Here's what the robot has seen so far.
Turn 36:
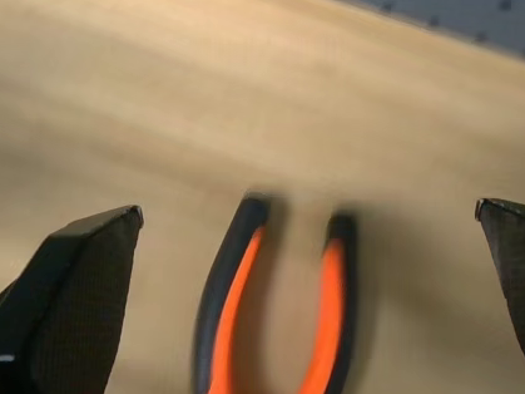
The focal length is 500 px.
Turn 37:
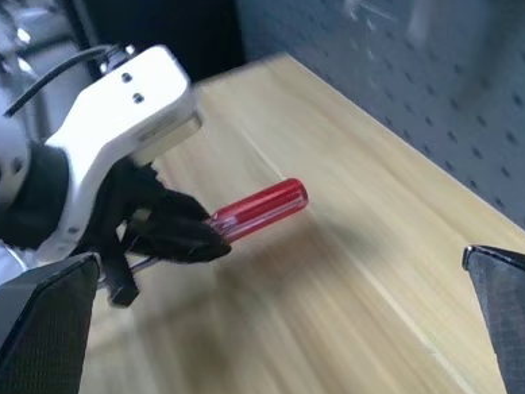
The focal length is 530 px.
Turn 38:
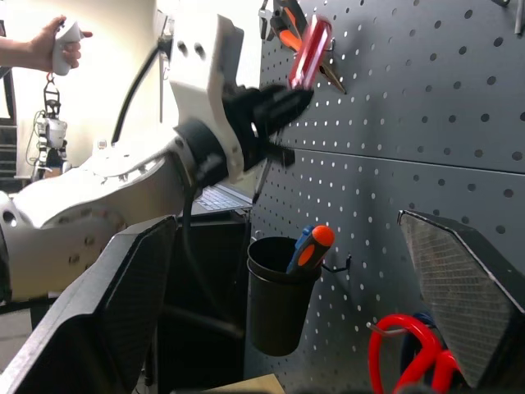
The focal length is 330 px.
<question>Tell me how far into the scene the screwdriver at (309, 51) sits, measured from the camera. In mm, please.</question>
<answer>Approximately 270 millimetres.</answer>
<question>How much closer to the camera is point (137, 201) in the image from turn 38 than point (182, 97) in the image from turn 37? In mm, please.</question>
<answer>51 millimetres.</answer>
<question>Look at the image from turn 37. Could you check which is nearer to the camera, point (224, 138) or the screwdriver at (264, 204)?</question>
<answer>The screwdriver at (264, 204).</answer>
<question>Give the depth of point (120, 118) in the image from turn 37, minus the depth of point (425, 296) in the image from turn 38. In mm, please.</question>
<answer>150 millimetres.</answer>
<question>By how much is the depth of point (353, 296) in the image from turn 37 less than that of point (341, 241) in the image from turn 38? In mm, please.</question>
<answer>63 millimetres.</answer>
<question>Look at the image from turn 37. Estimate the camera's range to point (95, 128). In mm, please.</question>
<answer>Approximately 244 millimetres.</answer>
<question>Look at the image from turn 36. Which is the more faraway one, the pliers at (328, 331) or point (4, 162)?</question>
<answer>Point (4, 162).</answer>
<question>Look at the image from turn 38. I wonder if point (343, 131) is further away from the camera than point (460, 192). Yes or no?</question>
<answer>Yes.</answer>
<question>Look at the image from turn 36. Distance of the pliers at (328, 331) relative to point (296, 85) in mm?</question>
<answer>Approximately 111 millimetres.</answer>
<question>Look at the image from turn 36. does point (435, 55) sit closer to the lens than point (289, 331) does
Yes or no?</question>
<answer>No.</answer>
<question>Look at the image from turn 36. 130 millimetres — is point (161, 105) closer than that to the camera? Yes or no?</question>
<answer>No.</answer>
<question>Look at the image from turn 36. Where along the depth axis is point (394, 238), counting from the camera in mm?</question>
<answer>Approximately 201 millimetres.</answer>
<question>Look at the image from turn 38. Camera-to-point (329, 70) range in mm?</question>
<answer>Approximately 371 millimetres.</answer>
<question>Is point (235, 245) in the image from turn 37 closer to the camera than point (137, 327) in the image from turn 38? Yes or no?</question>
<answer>No.</answer>
